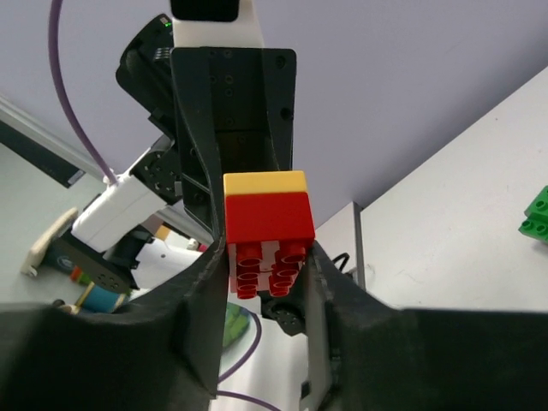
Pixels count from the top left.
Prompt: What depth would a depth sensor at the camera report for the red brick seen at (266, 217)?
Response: 12.4cm

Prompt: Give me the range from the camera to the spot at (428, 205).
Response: 52.6cm

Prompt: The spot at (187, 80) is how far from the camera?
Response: 18.9cm

